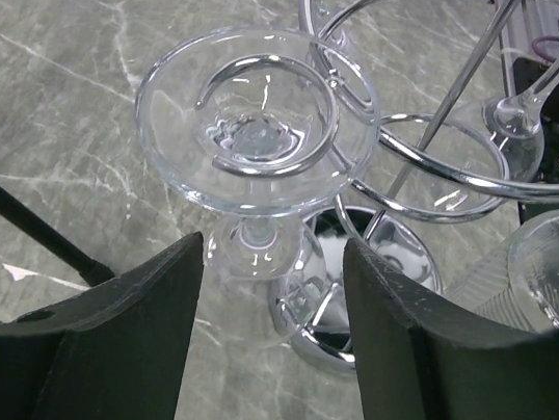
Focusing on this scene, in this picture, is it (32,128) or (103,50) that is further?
(103,50)

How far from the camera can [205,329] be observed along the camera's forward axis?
0.314m

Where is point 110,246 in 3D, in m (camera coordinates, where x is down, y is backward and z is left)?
(0.030, -0.340, 0.140)

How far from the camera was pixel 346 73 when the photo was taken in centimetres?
12.7

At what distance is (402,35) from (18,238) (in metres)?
0.514

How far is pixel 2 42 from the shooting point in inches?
17.81

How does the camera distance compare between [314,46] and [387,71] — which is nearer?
[314,46]

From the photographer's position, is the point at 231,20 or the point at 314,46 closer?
the point at 314,46

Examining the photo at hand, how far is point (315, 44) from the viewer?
13.1cm

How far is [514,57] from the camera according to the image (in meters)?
0.549

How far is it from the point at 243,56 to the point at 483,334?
101mm

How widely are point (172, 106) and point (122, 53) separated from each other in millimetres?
409

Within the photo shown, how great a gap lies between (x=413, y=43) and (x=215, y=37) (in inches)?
19.57

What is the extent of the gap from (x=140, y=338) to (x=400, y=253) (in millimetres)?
294

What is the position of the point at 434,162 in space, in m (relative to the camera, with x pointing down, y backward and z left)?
(-0.014, -0.123, -0.048)

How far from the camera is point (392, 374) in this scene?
0.266 ft

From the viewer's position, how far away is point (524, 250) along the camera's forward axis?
15.2cm

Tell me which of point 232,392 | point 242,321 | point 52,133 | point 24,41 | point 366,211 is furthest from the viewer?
point 24,41

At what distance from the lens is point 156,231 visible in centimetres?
35.2

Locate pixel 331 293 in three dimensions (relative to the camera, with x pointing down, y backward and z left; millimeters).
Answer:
(65, -320, -41)

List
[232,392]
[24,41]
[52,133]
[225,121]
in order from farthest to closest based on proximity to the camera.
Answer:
[24,41], [52,133], [232,392], [225,121]

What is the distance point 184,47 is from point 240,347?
0.791ft

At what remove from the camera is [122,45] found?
47.3 cm
